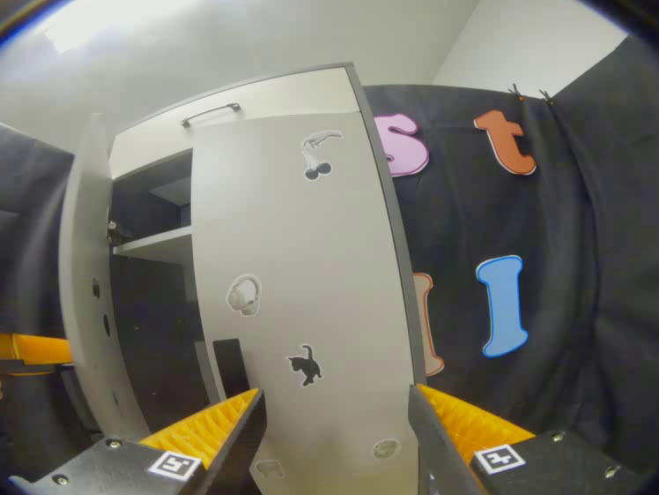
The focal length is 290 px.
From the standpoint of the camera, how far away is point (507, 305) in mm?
665

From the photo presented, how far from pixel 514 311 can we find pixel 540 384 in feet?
1.05

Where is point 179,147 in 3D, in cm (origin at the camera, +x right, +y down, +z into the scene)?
(-26.8, -21.0, 43.0)

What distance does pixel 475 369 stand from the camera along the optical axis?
65.9 cm

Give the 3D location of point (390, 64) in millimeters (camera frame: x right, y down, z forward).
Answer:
(504, -1782, 1899)

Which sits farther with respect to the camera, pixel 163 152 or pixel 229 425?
pixel 163 152

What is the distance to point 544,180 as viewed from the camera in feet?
2.23

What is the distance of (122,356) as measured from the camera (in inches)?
14.38

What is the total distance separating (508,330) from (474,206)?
41.5 cm

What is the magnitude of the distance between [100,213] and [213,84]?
5.933ft

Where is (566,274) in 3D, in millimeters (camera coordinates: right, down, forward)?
(713, 70, 629)

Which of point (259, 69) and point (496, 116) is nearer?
point (496, 116)

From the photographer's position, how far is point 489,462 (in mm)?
52

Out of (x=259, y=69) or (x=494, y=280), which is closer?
(x=494, y=280)

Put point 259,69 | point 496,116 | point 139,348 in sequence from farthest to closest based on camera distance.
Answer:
point 259,69 > point 496,116 > point 139,348

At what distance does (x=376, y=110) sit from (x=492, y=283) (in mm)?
677

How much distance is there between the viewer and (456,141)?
2.430ft

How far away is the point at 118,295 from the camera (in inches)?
16.24

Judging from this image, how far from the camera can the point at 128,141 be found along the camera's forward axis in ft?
1.48

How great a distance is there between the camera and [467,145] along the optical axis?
0.73 meters

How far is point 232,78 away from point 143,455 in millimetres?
2242

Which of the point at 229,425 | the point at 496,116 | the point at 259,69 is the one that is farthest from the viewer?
the point at 259,69

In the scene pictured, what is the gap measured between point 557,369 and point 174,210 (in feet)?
4.16
